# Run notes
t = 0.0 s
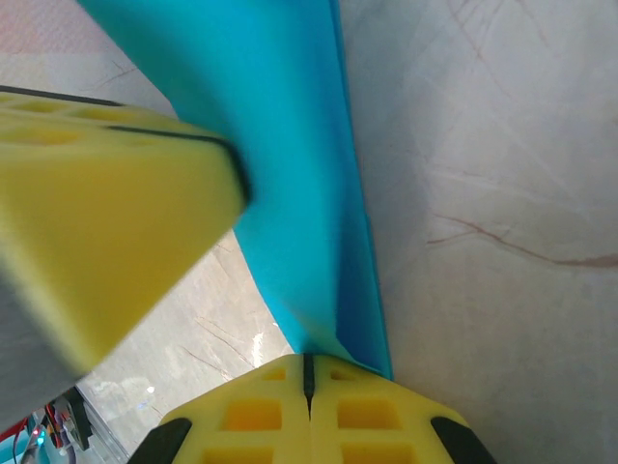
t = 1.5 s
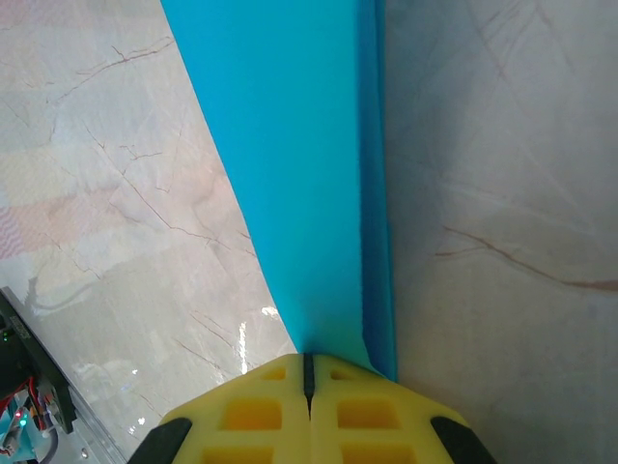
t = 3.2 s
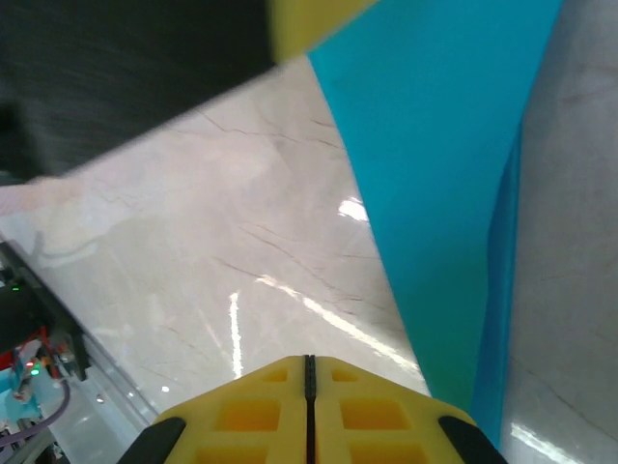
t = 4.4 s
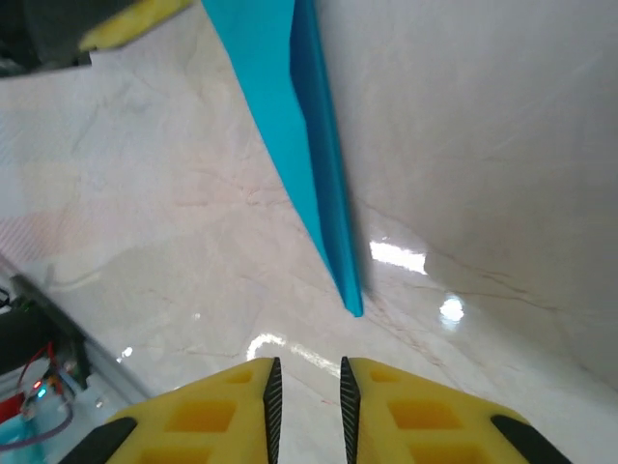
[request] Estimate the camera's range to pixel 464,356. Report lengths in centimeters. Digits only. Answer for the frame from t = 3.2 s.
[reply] 8.6
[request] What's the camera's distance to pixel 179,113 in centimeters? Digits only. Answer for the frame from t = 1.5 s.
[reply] 10.1
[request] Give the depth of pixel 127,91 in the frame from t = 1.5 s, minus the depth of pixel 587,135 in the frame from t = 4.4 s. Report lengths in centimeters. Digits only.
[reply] 3.8
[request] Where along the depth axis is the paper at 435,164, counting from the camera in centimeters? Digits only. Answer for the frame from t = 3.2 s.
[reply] 7.6
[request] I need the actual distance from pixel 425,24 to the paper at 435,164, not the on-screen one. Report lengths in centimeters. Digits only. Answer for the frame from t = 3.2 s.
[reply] 2.6
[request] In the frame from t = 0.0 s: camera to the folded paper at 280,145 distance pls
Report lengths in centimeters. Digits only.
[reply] 7.6
